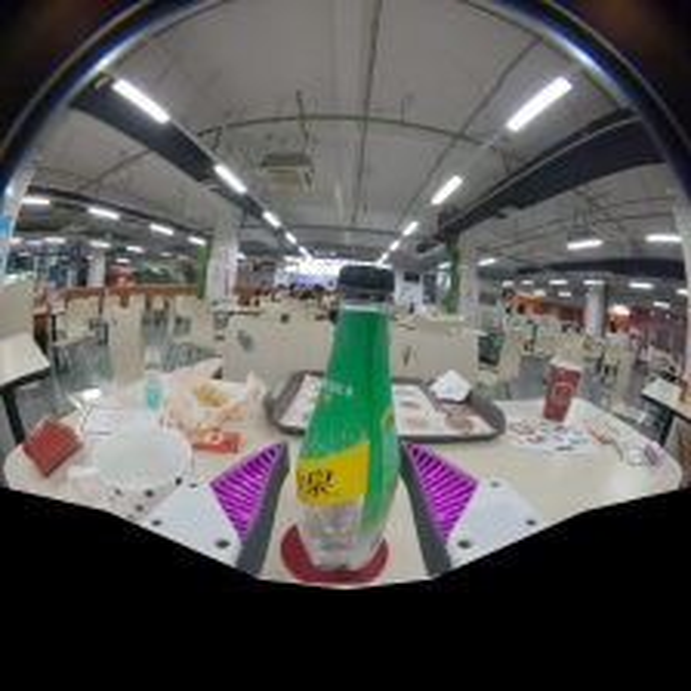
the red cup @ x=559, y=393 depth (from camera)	16 in
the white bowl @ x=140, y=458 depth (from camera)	7 in
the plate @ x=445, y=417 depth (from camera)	18 in
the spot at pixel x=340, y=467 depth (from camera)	4 in
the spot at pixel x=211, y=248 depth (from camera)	241 in
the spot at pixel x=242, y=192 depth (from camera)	163 in
